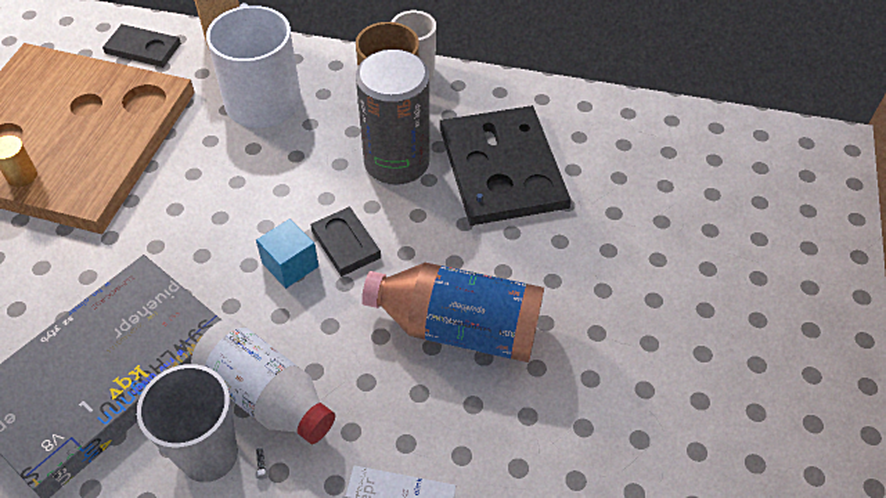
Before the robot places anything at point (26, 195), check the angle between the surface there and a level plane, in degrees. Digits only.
1
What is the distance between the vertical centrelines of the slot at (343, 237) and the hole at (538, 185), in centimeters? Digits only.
19
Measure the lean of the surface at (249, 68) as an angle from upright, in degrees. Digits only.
1
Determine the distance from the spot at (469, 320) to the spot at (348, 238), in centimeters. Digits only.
17
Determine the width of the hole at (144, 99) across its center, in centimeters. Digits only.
4
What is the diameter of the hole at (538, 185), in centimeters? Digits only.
3
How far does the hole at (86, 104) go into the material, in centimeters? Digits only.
1
